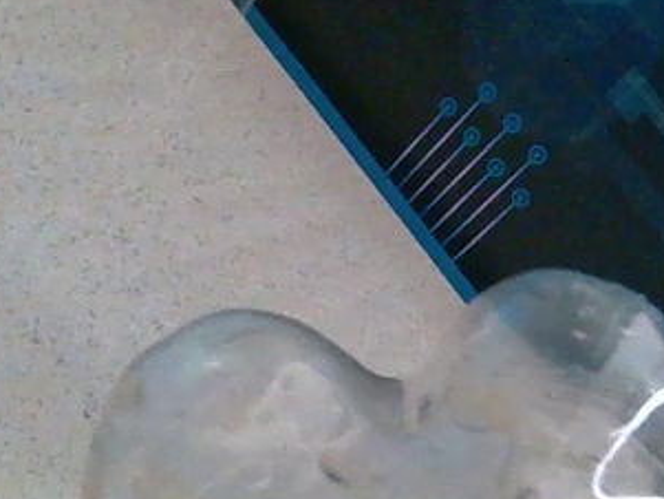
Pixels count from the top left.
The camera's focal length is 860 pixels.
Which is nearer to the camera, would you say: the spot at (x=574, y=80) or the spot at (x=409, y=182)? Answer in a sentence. Looking at the spot at (x=574, y=80) and the spot at (x=409, y=182), what sits nearer the lens is the spot at (x=574, y=80).
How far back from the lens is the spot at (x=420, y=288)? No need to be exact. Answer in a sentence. The picture puts the spot at (x=420, y=288) at a depth of 76 cm.
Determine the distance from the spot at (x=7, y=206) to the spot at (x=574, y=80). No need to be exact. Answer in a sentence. The Euclidean distance from the spot at (x=7, y=206) to the spot at (x=574, y=80) measures 46 cm.
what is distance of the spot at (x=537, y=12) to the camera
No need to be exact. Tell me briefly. The spot at (x=537, y=12) is at a depth of 74 cm.
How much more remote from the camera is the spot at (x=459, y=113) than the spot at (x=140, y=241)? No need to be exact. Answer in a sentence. The range offset of the spot at (x=459, y=113) beyond the spot at (x=140, y=241) is 20 cm.
